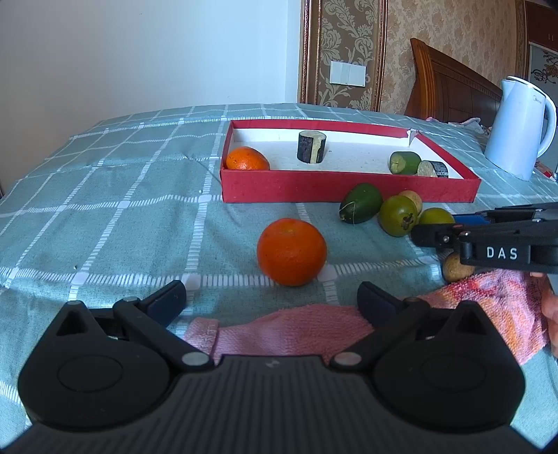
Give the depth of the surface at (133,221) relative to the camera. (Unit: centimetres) 21
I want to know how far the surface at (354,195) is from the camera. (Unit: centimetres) 21
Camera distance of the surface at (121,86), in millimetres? 665
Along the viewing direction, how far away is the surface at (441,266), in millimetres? 172
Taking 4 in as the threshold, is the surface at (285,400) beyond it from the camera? no
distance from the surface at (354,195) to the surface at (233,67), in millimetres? 785
